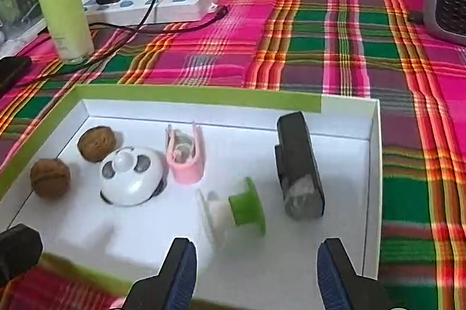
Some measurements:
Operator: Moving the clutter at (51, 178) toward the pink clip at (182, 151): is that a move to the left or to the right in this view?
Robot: Right.
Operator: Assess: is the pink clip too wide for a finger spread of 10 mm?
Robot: Yes.
